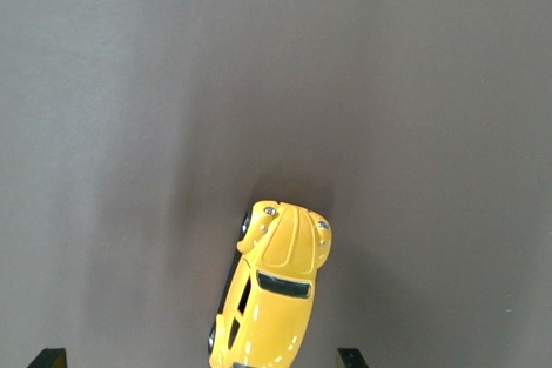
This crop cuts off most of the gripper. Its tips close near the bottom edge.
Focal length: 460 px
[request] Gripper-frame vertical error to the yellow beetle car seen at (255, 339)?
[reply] 2.1 centimetres down
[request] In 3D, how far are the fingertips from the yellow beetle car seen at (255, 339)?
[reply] 7.2 centimetres
